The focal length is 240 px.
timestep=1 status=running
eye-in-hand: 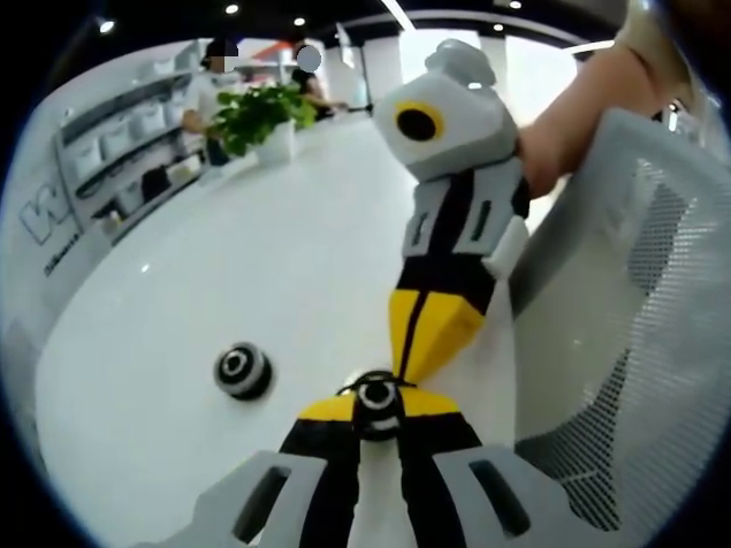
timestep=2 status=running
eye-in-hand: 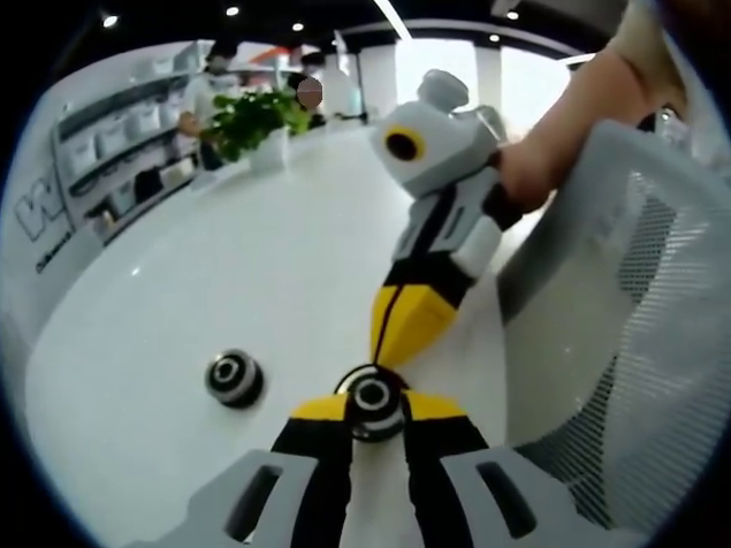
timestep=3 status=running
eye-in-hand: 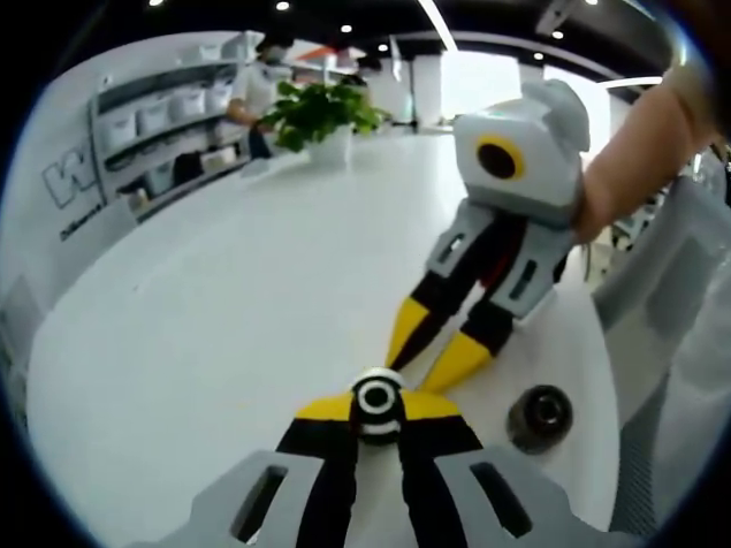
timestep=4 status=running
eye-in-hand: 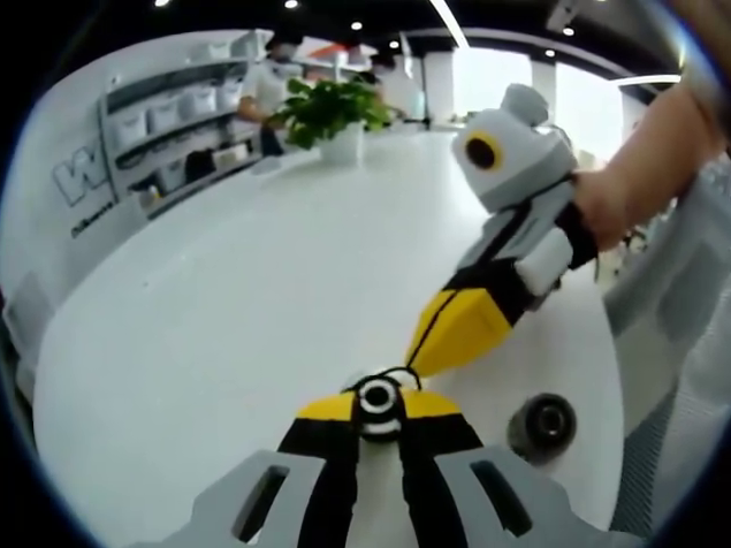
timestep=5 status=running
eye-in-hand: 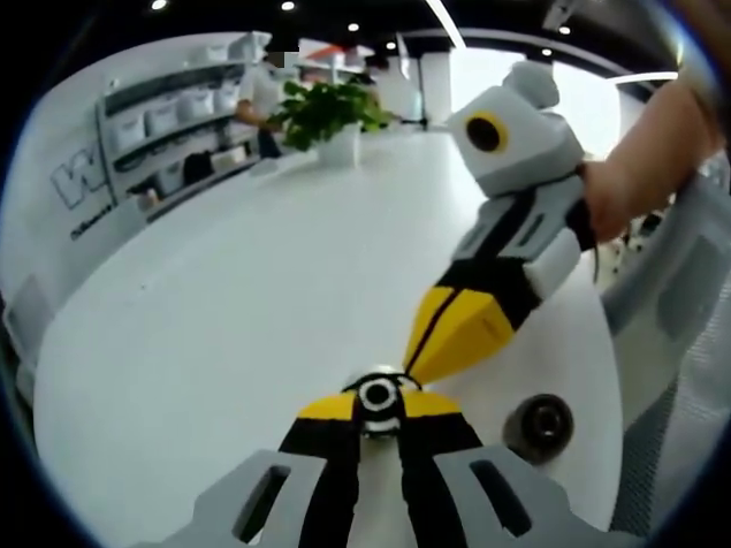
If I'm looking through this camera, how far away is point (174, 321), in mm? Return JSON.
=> {"estimate_mm": 210}
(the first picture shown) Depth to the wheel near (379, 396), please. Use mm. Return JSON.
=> {"estimate_mm": 120}
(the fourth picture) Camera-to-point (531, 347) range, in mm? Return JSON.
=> {"estimate_mm": 146}
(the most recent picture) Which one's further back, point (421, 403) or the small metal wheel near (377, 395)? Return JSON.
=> {"estimate": "small metal wheel near (377, 395)"}
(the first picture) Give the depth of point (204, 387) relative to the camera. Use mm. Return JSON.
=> {"estimate_mm": 150}
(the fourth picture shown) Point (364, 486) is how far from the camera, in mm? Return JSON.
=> {"estimate_mm": 92}
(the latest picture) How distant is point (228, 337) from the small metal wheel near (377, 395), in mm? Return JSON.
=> {"estimate_mm": 146}
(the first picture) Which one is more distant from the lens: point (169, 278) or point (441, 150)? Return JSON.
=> {"estimate": "point (169, 278)"}
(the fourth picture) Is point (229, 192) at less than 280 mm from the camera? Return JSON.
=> {"estimate": false}
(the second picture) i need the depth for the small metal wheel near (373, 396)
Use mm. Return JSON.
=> {"estimate_mm": 121}
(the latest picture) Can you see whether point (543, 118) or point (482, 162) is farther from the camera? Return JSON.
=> {"estimate": "point (482, 162)"}
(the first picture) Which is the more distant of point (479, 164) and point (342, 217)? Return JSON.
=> {"estimate": "point (342, 217)"}
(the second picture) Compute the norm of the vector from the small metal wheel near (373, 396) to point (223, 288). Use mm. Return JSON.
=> {"estimate_mm": 209}
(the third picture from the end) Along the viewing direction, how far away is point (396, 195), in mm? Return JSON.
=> {"estimate_mm": 423}
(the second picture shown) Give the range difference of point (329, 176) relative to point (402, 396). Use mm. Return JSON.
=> {"estimate_mm": 412}
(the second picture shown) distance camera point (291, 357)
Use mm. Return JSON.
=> {"estimate_mm": 168}
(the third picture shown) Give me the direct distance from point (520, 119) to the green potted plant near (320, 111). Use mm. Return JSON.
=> {"estimate_mm": 652}
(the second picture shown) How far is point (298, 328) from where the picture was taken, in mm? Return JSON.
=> {"estimate_mm": 189}
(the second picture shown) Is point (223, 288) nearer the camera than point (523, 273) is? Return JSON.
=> {"estimate": false}
